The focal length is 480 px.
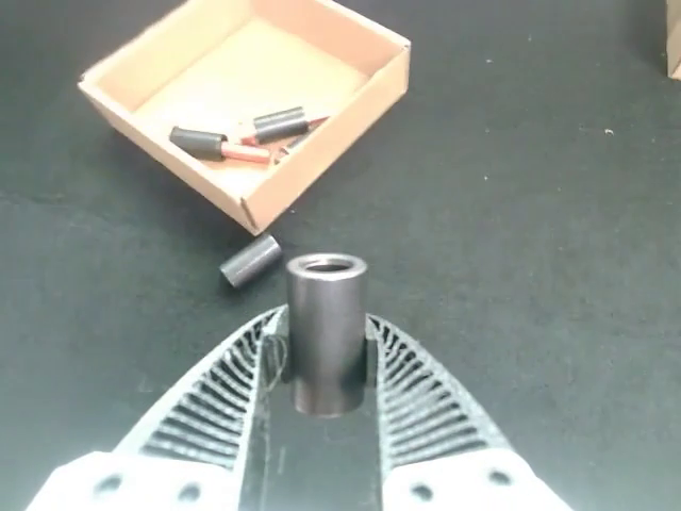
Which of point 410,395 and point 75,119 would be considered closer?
point 410,395

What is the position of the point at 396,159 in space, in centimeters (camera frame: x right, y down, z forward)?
(4.2, -6.1, 33.2)

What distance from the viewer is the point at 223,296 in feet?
0.956

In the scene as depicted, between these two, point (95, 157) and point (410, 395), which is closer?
point (410, 395)

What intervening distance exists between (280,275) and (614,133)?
24.1cm

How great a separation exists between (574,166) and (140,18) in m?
0.369

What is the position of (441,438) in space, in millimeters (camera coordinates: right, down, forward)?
(19, 35, 89)

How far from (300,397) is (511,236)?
0.702 feet

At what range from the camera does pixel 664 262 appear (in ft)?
0.902

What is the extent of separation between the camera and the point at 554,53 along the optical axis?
1.207ft

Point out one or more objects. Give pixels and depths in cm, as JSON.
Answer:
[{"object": "dark sleeve", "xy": [326, 303], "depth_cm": 11.0}]

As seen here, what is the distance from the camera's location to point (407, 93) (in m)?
0.362

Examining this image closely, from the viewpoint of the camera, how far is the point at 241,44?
1.275 ft

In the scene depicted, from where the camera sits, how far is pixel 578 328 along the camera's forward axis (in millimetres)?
261

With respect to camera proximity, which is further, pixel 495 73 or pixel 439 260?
pixel 495 73

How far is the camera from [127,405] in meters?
0.263

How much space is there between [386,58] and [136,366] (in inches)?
10.00

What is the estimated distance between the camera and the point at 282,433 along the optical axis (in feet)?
0.815
